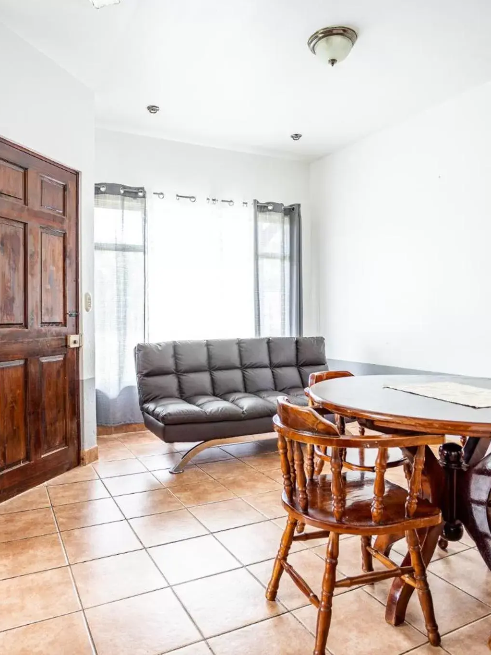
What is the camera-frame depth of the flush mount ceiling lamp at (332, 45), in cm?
275.6
